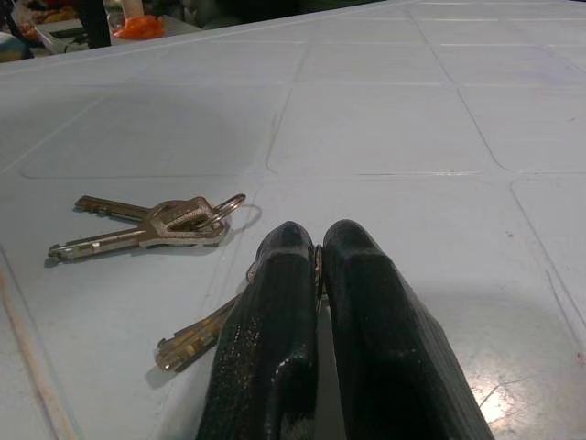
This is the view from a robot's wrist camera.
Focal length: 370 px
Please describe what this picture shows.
The picture shows a dark two-fingered gripper reaching over a pale, tile-patterned surface on which several metal keys are lying, with a cluttered area in the background.
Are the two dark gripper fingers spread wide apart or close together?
They are close together.
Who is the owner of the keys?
The photo does not reveal this.
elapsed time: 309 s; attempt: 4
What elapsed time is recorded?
309 s
Could you estimate how far the small silver key at (197, 341) is from the camera? Give it in cm.
9.8
